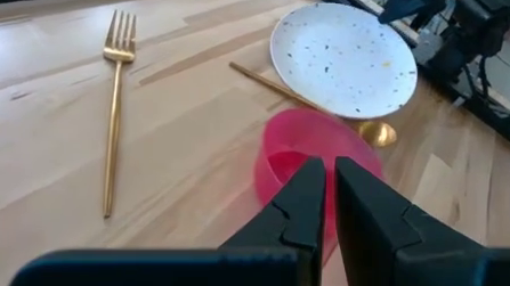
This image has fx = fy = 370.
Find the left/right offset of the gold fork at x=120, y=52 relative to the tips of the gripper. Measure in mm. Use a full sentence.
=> Seen from the wrist camera, the gold fork at x=120, y=52 is offset from the fingertips by 186 millimeters to the left.
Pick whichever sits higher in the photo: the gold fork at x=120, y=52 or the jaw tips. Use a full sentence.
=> In the photo, the gold fork at x=120, y=52 appears higher than the jaw tips.
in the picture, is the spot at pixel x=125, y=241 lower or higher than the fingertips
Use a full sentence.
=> In the picture, the spot at pixel x=125, y=241 appears lower than the fingertips.
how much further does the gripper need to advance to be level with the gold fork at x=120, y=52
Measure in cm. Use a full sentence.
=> The along-axis distance from the fingertips to the gold fork at x=120, y=52 works out to 25.5 centimeters.
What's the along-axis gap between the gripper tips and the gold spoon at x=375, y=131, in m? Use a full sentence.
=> Moving straight along its axis, the tool tip reaches the level of the gold spoon at x=375, y=131 after 0.301 meters.
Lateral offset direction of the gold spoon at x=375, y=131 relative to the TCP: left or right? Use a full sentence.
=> With the gripper as reference, the gold spoon at x=375, y=131 sits to the right.
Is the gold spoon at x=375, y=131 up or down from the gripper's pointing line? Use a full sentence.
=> To aim directly at the gold spoon at x=375, y=131, the end effector must shift, in its own frame, down.
